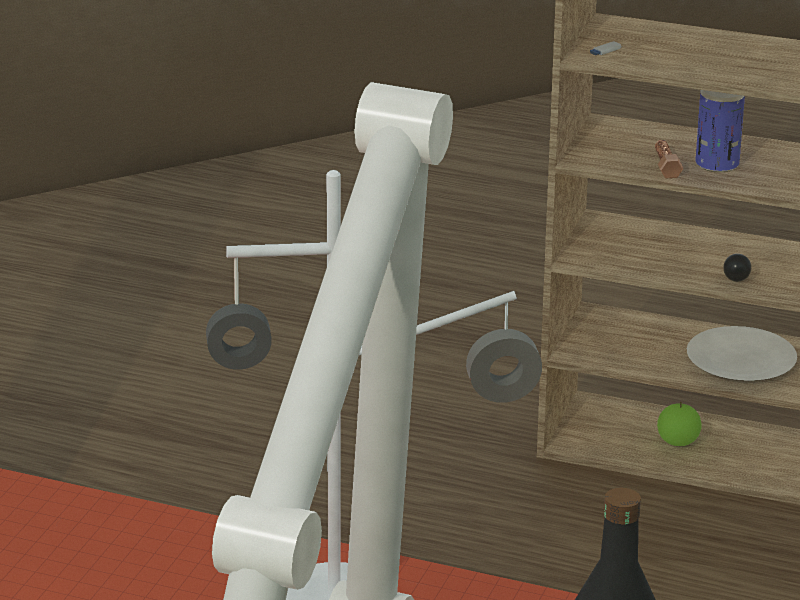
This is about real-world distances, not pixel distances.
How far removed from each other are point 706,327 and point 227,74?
1301 millimetres

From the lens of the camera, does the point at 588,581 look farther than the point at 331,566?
No

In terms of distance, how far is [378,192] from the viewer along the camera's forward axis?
2.011 m

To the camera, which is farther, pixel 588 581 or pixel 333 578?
pixel 333 578

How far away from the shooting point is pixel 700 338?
411.7 cm

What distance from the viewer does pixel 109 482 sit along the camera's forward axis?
13.405 ft

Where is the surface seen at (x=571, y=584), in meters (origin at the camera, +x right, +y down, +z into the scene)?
(0.254, 0.421, 3.853)

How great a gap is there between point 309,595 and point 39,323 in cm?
207.6

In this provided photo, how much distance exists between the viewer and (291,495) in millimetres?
1888

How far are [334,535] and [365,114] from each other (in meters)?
0.593

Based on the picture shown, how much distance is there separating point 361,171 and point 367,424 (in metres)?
0.228

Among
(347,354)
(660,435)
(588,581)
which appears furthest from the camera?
(660,435)

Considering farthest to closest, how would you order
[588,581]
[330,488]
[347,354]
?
[330,488] > [588,581] > [347,354]

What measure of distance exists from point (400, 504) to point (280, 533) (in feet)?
1.046

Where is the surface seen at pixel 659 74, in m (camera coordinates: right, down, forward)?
(0.379, -0.329, 3.804)

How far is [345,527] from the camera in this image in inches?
156.71

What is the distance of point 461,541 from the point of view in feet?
12.959

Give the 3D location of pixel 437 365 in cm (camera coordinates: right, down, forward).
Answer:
(6.4, 11.1, 442.0)

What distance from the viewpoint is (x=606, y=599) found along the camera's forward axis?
2.198 m

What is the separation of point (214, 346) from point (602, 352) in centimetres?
179.5

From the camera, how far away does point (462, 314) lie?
2.414m

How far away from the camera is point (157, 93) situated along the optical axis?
5.007 metres
